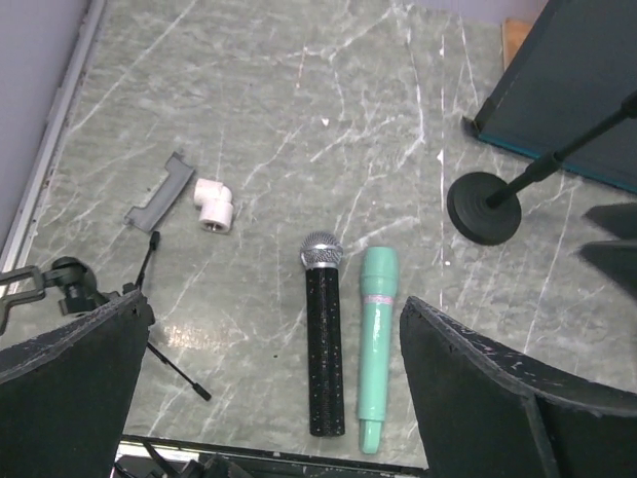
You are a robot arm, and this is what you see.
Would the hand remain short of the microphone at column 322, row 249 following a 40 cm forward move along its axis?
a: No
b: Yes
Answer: a: No
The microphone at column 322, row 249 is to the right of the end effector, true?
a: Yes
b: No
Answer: a: Yes
